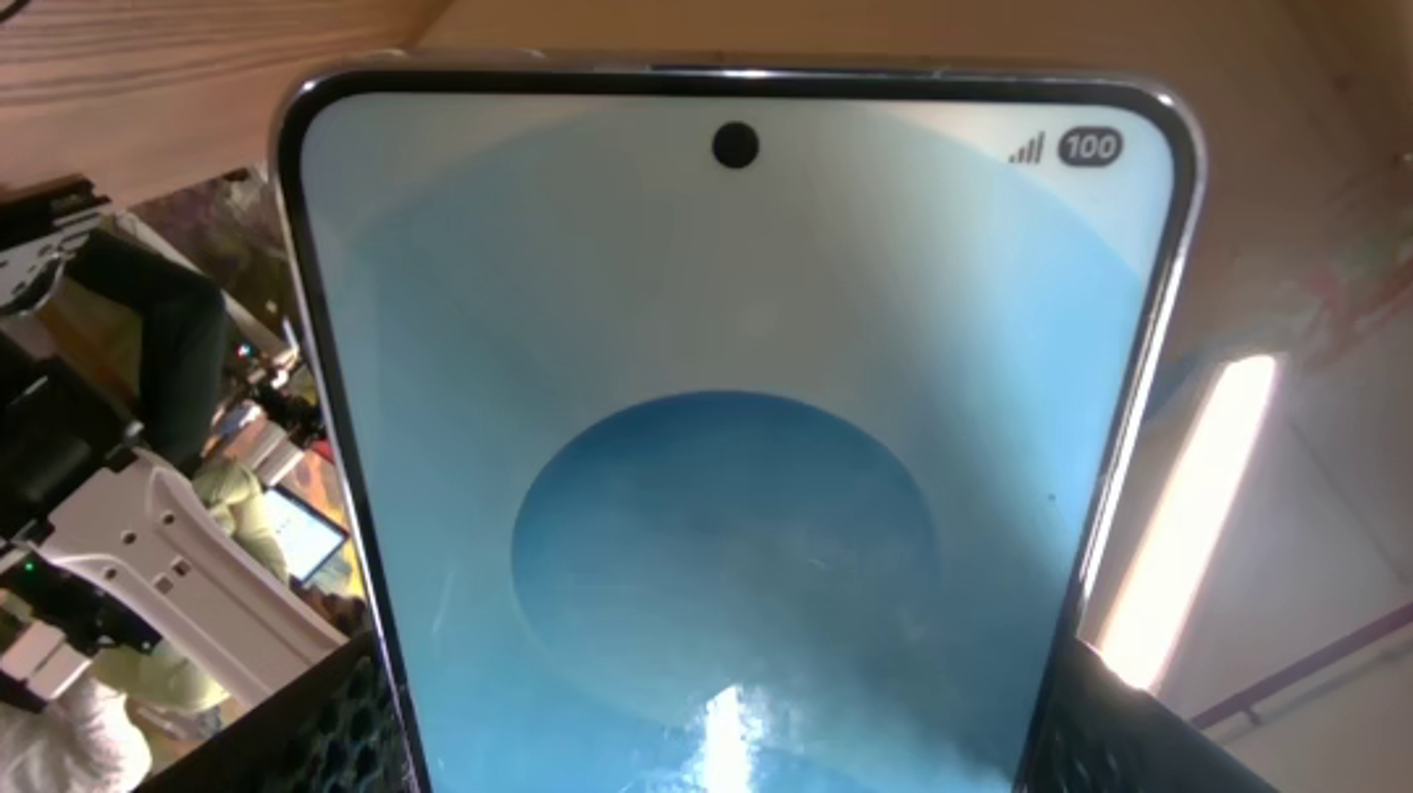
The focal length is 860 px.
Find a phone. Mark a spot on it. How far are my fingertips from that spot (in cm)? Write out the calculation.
Where the fingertips would meet: pixel (712, 676), depth ~ 9.5 cm
Phone: pixel (734, 311), depth ~ 7.1 cm
Forward = object depth - fingertip depth = 7.1 - 9.5 = -2.4 cm
Right of the fingertips ~ 0.2 cm
Down from the fingertips ~ -3.9 cm
Straight-line distance = sqrt(forward**2 + right**2 + down**2) = sqrt((-2.4)**2 + 0.2**2 + (-3.9)**2) = 4.6 cm
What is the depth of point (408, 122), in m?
0.064
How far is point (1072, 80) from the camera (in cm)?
6.3
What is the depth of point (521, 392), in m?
0.075
